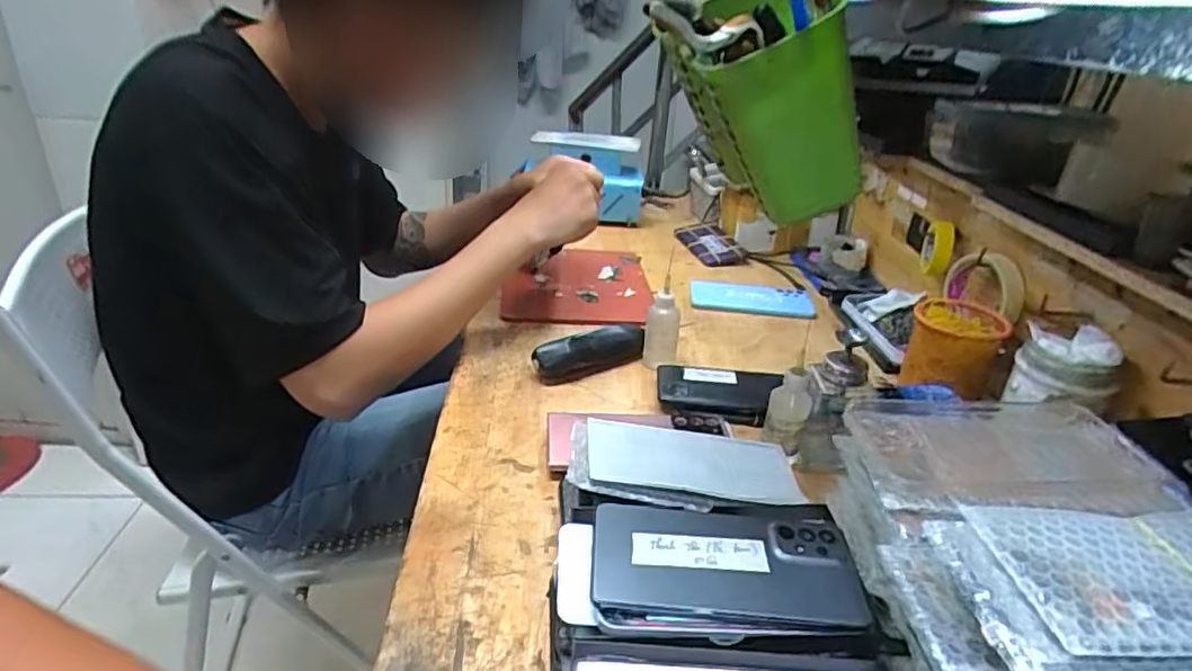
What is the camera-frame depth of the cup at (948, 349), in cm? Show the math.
Edges: (912, 312), (1012, 336)
Actual size across the view ≈ 10.2 cm
Size in pixels = sqrt((1012 - 912)^2 + (336 - 312)^2) = 103 px
Focal length ≈ 670 px
Depth = focal length * actual size / size in pixels = 670 * 10.2 / 103 = 66.3 cm
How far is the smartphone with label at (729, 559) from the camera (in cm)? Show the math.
Edges: (591, 554), (859, 576)
Actual size across the view ≈ 16.3 cm
Size in pixels = sqrt((859 - 591)^2 + (576 - 554)^2) = 269 px
Depth = focal length * actual size / size in pixels = 670 * 16.3 / 269 = 40.6 cm
